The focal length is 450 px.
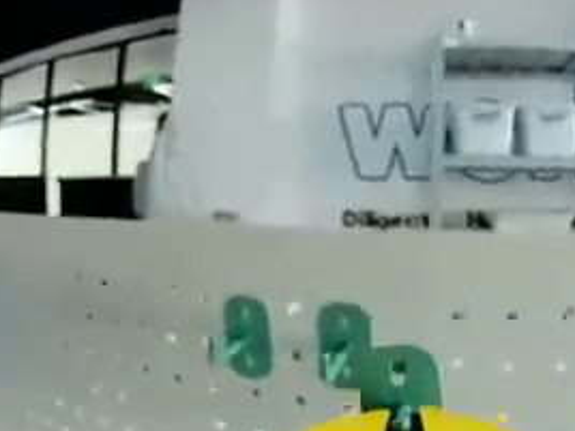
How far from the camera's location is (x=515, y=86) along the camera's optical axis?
227.1cm

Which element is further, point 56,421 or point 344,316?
point 56,421

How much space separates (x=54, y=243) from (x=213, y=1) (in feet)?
9.31

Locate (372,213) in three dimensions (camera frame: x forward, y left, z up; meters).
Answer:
(2.687, -0.505, 0.012)

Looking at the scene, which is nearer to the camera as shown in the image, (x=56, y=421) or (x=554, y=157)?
(x=56, y=421)

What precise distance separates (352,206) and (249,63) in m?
1.08

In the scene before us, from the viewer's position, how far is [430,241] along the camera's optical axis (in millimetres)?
194

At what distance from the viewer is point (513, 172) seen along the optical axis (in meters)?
2.37

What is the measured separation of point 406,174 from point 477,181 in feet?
1.38

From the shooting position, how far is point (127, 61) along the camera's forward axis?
12.452 feet

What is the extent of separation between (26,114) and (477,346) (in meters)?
5.18

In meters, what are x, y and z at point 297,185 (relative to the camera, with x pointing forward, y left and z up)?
(2.842, -0.059, 0.186)

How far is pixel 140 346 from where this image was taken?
258 mm

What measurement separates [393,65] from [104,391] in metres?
2.62

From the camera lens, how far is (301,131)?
110.60 inches

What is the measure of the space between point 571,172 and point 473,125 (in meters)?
0.91

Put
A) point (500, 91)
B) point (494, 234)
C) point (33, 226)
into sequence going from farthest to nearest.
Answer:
point (500, 91)
point (33, 226)
point (494, 234)

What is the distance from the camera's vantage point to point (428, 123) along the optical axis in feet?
8.30

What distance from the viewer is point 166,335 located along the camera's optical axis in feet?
0.82

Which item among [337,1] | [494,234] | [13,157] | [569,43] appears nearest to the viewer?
[494,234]

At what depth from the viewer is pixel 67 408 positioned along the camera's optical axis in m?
0.30

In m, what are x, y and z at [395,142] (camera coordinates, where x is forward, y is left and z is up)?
(2.607, -0.632, 0.432)

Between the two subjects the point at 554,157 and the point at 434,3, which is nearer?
the point at 554,157
